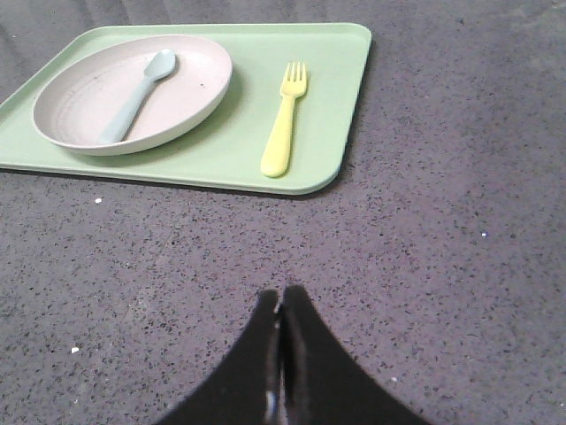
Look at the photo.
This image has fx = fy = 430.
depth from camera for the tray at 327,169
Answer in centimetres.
33.9 centimeters
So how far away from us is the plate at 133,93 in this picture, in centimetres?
44.3 centimeters
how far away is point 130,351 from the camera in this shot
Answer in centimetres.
26.6 centimeters
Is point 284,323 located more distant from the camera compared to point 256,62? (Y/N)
N
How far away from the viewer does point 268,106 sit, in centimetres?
42.1 centimeters
